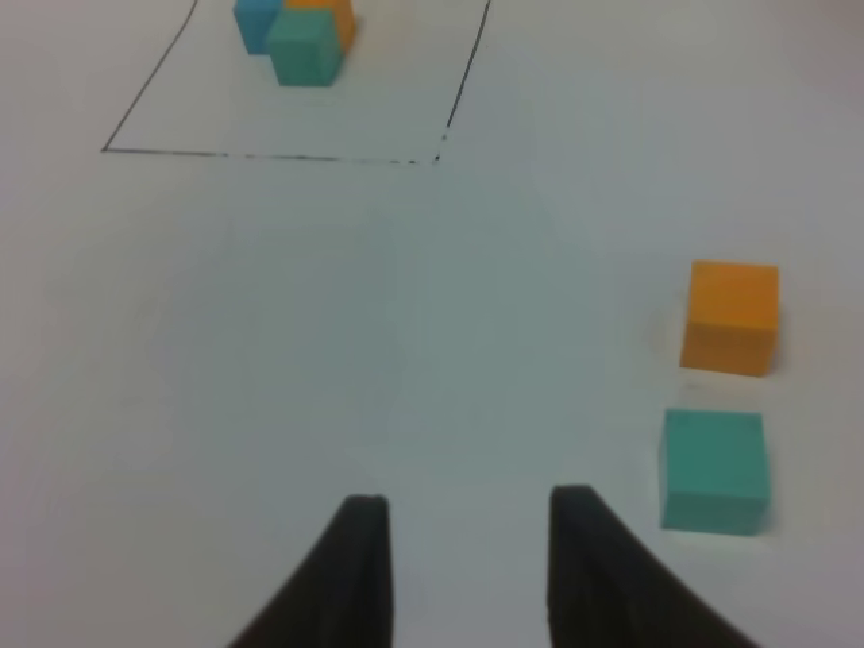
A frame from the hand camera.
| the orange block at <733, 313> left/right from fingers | Right: 146 mm |
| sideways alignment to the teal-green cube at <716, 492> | Right: 119 mm |
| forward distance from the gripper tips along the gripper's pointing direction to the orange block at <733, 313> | 258 mm |
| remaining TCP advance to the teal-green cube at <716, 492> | 184 mm |
